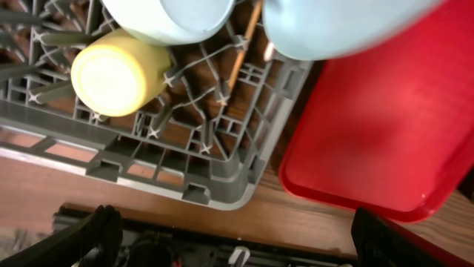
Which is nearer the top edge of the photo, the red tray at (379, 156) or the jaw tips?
the red tray at (379, 156)
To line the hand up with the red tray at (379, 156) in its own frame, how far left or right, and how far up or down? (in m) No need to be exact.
right: 0.22 / down: 0.12
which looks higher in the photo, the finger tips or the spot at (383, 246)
the finger tips
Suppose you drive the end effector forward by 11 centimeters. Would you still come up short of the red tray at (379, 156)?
yep
